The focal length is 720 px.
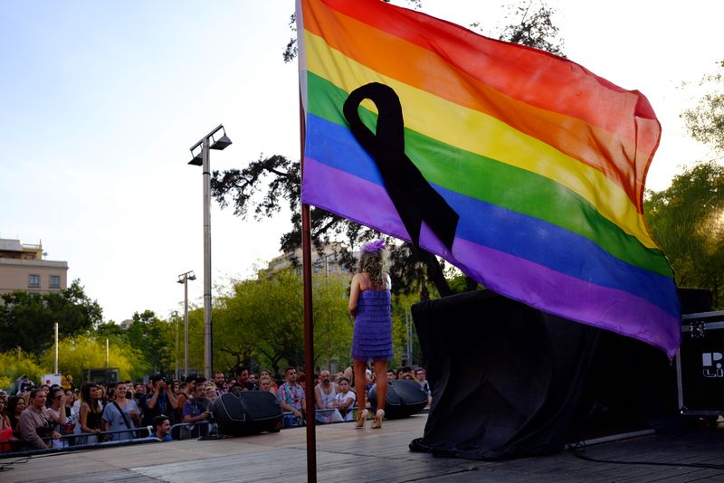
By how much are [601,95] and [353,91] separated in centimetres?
180

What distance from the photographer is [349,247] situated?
24.4 m

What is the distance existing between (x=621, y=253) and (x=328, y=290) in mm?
48048

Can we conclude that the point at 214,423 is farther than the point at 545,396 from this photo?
Yes

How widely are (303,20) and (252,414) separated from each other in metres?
5.35

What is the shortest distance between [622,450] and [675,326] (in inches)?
42.6

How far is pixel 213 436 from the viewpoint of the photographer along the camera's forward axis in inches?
329

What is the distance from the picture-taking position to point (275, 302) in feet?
166

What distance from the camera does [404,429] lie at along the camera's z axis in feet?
25.4

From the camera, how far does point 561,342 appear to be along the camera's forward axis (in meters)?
5.55

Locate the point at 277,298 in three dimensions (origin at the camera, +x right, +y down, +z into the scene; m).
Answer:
(-5.93, 3.96, 50.53)

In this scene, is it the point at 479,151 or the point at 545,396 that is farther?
the point at 545,396

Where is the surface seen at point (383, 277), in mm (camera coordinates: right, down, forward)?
(233, 392, 7902)

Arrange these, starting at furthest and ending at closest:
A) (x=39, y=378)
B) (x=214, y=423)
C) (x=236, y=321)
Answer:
1. (x=39, y=378)
2. (x=236, y=321)
3. (x=214, y=423)

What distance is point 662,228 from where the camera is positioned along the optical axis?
30047 mm

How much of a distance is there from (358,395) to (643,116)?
4308mm

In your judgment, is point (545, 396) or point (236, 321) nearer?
point (545, 396)

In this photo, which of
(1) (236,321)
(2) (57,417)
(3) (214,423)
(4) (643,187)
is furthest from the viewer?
(1) (236,321)

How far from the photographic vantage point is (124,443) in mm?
8633

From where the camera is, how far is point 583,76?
16.0 feet

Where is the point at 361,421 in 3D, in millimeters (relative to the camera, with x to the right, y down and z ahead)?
(-5, 2013, 8039)

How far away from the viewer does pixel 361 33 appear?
4.45 m

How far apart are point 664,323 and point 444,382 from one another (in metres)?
2.03
